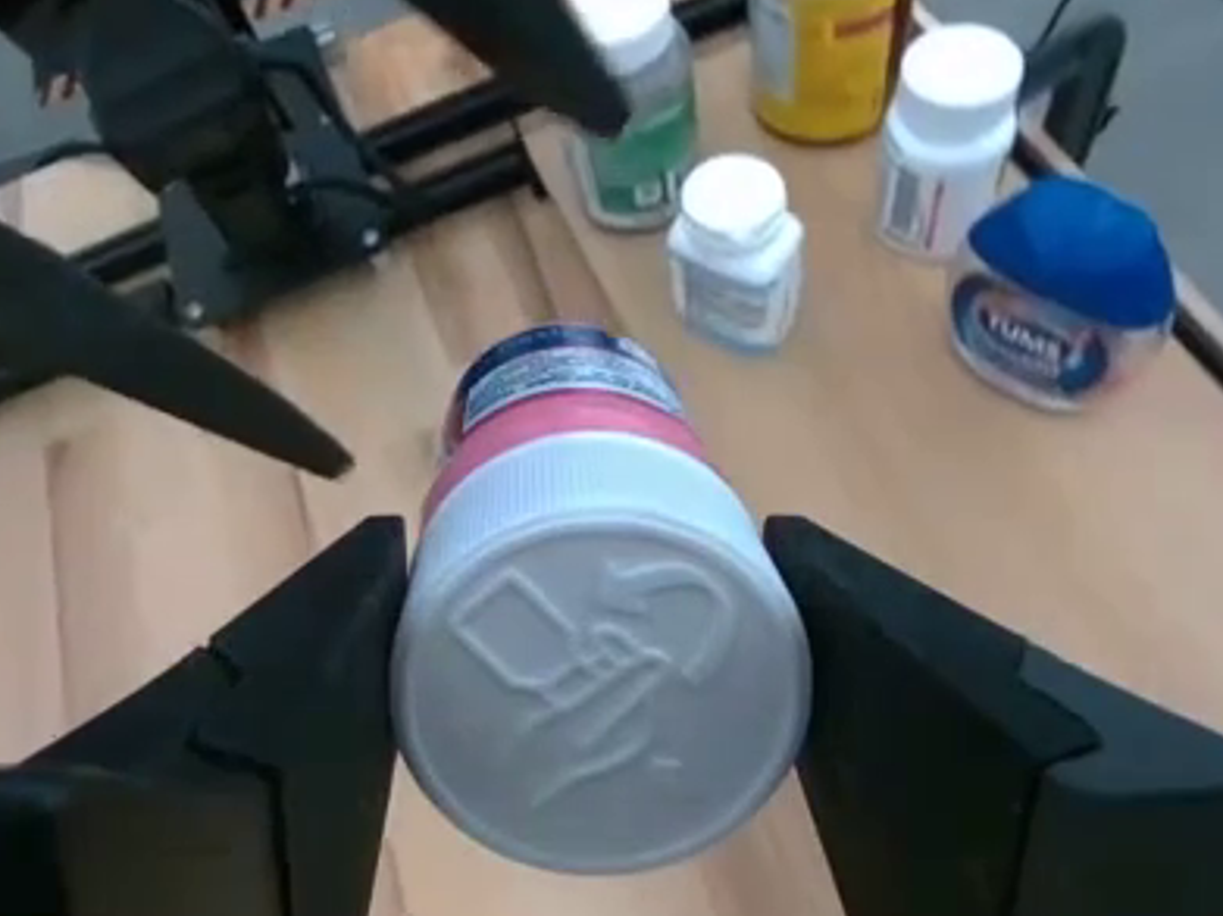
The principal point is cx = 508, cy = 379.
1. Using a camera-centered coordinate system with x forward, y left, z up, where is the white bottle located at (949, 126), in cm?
39.4, -17.5, 9.8
